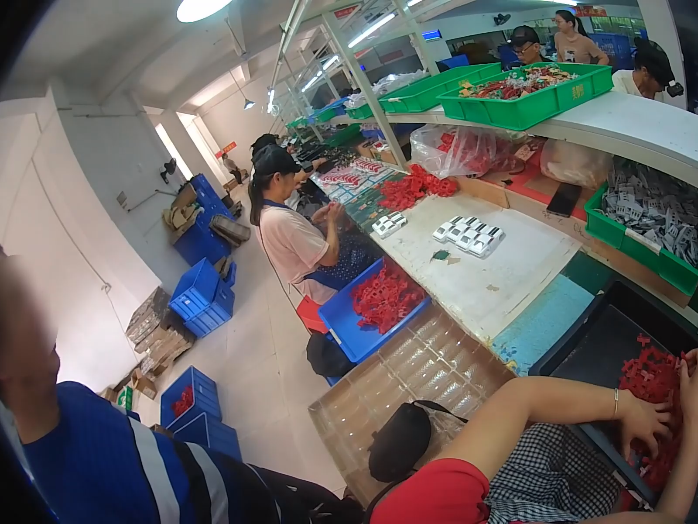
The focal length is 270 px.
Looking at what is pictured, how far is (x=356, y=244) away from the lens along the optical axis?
1.336m

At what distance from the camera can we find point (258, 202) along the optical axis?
1.088m

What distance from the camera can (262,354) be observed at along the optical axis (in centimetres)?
203.8

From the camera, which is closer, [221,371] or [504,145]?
[504,145]

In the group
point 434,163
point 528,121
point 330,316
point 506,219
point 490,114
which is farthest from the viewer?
point 330,316

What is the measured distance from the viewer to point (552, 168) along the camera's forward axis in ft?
2.080

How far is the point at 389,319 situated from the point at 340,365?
264 mm

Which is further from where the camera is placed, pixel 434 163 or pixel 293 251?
pixel 293 251

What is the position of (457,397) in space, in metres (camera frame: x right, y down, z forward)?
(0.314, 0.410, 0.688)

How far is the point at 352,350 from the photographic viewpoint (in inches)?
39.61

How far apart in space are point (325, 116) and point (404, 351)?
2.036m

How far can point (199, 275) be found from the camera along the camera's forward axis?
2.405 metres

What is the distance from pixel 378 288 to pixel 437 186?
502 mm

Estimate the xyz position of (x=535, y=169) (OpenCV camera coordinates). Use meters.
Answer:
(0.647, -0.327, 0.741)

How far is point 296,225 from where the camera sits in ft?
3.488

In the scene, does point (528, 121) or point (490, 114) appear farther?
point (490, 114)

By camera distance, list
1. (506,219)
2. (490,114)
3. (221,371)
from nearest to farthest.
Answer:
(490,114)
(506,219)
(221,371)

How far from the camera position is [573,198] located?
62.9 centimetres

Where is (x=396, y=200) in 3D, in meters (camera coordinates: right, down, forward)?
(0.213, -0.278, 1.186)

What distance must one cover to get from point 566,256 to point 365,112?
3.854ft

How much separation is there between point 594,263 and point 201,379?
2527 millimetres

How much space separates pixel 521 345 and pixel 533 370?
0.134 metres

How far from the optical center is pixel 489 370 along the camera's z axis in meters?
0.711
